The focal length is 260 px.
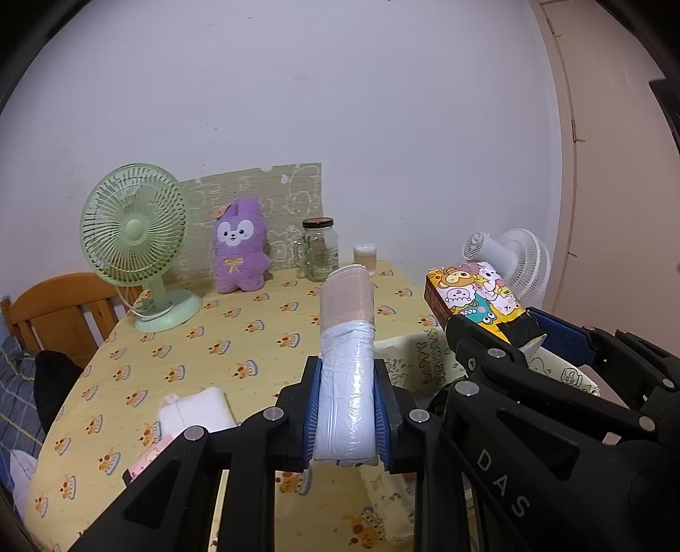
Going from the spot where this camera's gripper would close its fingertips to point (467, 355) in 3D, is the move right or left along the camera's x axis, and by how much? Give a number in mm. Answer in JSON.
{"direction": "right", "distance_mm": 53}

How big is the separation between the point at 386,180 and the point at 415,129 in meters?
0.185

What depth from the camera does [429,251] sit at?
78.9 centimetres

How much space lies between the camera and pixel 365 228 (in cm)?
71.0

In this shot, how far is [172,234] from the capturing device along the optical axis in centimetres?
38.8

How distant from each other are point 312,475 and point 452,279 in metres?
0.207

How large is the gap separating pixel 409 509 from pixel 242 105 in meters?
0.760

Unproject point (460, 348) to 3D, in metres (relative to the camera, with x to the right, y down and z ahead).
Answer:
(0.052, 0.023, 0.106)

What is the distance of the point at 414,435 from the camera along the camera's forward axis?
67 mm

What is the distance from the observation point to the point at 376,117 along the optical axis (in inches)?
22.92

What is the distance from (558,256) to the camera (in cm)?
87.7

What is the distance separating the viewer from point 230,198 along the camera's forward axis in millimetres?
588

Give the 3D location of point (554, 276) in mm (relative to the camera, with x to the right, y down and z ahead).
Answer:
(987, -99, 924)

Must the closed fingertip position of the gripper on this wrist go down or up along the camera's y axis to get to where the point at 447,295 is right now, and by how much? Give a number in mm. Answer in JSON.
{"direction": "up", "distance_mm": 36}

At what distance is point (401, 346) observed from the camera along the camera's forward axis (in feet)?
0.741

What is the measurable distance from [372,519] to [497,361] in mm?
185

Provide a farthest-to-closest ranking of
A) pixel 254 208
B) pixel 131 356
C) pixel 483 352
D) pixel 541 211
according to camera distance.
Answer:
1. pixel 541 211
2. pixel 254 208
3. pixel 131 356
4. pixel 483 352

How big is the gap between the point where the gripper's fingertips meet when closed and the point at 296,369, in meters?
0.230

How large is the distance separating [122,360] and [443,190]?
91.4cm

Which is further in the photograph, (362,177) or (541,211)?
(541,211)

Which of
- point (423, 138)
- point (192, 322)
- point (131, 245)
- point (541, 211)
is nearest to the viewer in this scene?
point (131, 245)

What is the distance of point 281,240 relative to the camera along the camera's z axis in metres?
0.669

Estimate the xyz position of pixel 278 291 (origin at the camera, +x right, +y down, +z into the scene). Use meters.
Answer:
(-0.143, -0.014, 0.572)

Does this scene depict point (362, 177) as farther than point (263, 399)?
Yes

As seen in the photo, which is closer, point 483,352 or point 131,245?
point 483,352

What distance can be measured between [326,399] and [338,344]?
0.026 metres

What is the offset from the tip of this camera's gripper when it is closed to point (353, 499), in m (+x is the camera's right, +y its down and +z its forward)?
(0.009, 0.141, 0.046)
